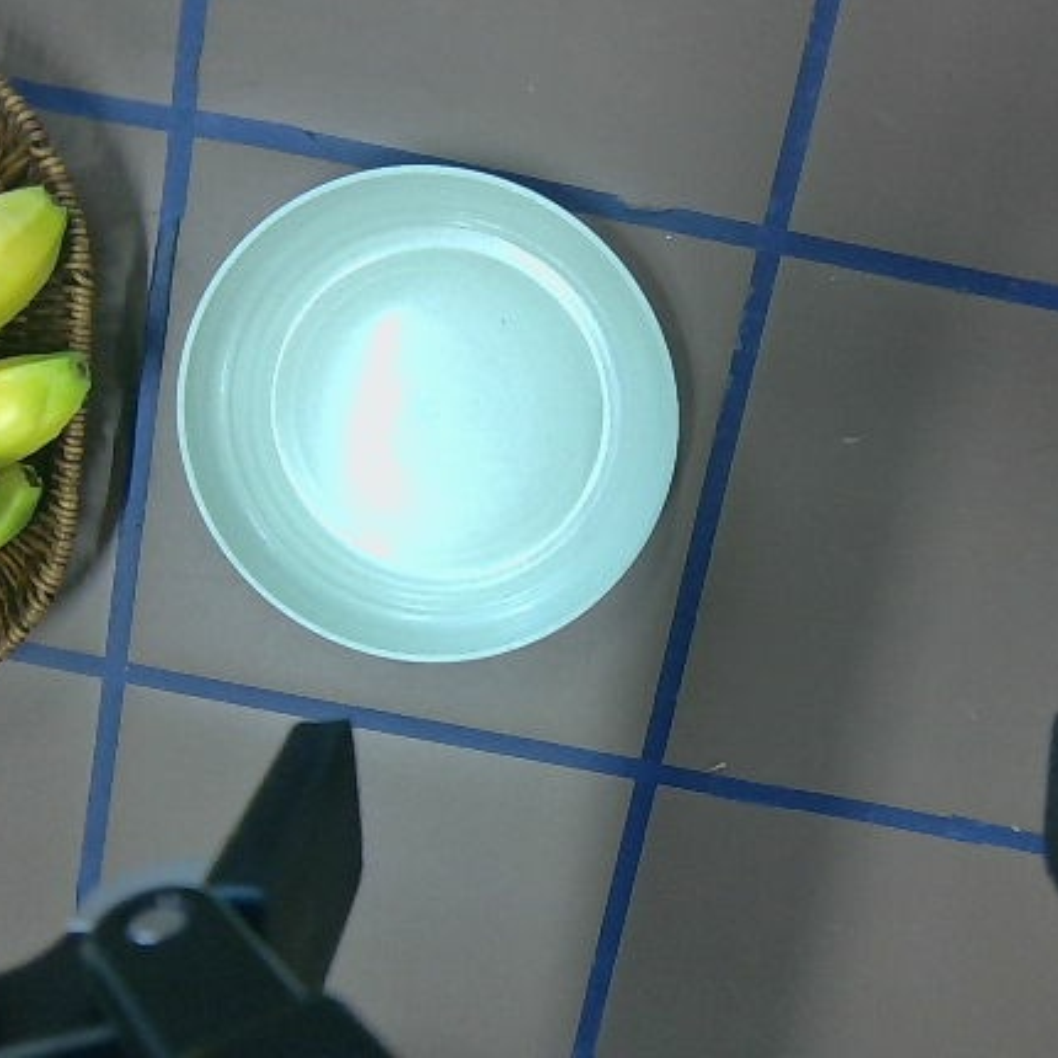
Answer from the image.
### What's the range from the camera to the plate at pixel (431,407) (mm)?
468mm.

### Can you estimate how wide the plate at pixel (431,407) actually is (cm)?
Maybe 19.6cm.

